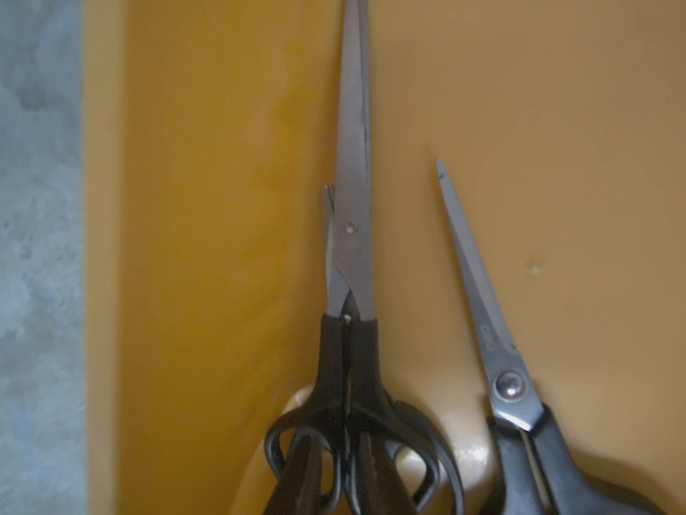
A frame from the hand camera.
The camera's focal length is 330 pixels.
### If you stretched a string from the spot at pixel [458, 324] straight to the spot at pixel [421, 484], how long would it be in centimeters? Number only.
5.2

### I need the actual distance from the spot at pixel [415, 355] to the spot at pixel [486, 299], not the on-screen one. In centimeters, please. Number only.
2.8

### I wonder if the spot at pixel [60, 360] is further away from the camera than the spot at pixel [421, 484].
yes

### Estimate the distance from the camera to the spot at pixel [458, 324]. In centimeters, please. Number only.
10.2

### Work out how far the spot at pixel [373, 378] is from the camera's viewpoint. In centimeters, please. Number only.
9.3

